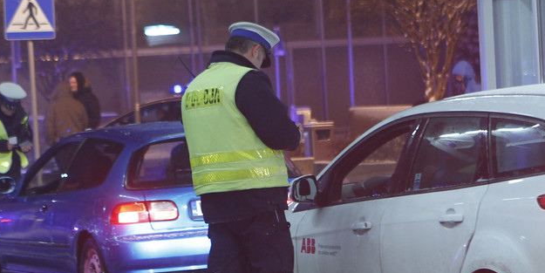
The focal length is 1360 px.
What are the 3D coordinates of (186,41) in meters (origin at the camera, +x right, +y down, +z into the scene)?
(-2.39, -2.63, 37.49)

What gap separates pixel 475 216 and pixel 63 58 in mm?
27478

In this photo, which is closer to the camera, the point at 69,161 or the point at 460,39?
the point at 69,161

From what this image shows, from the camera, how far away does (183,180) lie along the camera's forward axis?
10417mm

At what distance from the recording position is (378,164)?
18.9 meters

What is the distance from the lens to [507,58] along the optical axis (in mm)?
18741

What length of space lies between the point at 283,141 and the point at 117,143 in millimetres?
4084

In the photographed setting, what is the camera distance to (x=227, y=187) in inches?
263

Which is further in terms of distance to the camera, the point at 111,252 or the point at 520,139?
the point at 111,252

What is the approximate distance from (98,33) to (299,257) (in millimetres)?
26791

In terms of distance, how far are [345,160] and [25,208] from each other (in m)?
4.83

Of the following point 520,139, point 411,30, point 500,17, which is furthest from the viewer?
point 411,30

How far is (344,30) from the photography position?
38.4 m

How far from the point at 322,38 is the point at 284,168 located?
31.7 meters

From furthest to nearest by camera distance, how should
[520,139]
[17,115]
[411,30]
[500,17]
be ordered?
[411,30], [500,17], [17,115], [520,139]

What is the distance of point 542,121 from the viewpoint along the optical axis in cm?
601

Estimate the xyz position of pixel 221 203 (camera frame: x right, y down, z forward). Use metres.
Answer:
(-0.26, 0.33, 6.73)

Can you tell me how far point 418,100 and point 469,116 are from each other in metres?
30.5

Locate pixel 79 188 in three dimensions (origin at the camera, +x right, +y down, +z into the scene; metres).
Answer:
(-1.53, 0.41, 10.70)

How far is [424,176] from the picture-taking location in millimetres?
6665

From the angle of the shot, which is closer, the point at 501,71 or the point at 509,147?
the point at 509,147

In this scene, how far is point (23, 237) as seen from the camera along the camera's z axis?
448 inches

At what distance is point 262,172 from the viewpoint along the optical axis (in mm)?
6699
